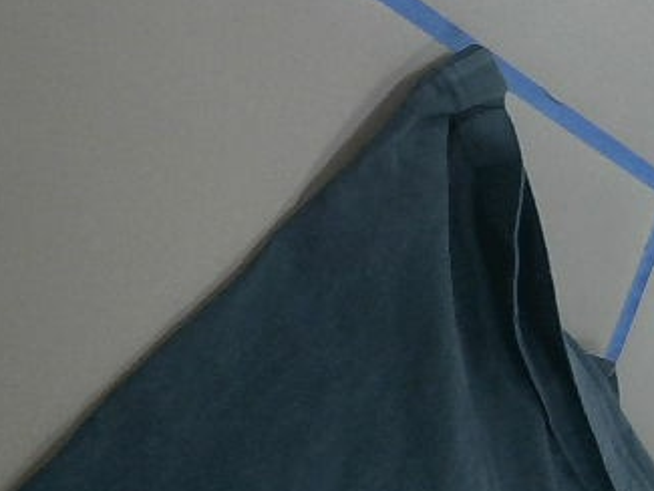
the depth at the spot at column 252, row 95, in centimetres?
The spot at column 252, row 95 sits about 34.3 centimetres away.
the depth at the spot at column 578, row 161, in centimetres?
The spot at column 578, row 161 sits about 43.1 centimetres away.
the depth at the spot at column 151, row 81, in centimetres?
The spot at column 151, row 81 sits about 32.3 centimetres away.
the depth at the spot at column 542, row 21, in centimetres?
The spot at column 542, row 21 sits about 40.9 centimetres away.
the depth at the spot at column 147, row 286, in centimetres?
The spot at column 147, row 286 sits about 33.4 centimetres away.
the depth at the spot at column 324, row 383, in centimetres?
The spot at column 324, row 383 sits about 37.2 centimetres away.
